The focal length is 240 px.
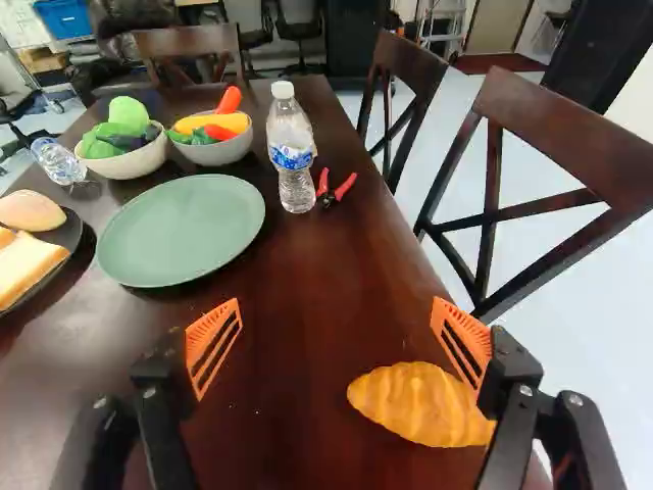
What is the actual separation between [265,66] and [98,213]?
343.6 cm

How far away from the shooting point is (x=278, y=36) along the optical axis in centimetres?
274.3

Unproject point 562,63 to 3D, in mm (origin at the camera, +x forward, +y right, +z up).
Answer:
(1963, 1889, 1592)

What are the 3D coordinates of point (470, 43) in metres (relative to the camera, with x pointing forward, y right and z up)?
(3.466, 1.941, 3.051)

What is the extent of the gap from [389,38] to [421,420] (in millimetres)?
913

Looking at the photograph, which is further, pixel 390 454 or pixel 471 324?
pixel 390 454

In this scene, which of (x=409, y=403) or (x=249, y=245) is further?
(x=249, y=245)

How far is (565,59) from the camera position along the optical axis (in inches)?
76.25

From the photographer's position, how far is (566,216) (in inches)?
55.37

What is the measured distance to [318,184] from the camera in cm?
47.9

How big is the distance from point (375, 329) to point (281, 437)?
5.76 inches

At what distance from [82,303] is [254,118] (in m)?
0.575

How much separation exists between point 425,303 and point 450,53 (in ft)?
14.660

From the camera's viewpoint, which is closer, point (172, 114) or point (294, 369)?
point (294, 369)

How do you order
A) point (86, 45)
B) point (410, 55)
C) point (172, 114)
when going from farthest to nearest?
point (86, 45)
point (172, 114)
point (410, 55)

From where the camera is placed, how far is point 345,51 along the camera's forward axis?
8.292ft

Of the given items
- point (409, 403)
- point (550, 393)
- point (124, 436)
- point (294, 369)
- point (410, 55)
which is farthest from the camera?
point (550, 393)

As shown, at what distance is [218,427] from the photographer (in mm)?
235

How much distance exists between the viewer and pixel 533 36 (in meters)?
3.454

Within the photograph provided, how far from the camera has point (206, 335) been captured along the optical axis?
0.450ft

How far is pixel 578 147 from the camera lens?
372 millimetres

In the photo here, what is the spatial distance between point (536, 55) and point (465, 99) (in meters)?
2.121

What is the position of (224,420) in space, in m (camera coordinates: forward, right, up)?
(0.238, -0.110, -0.163)
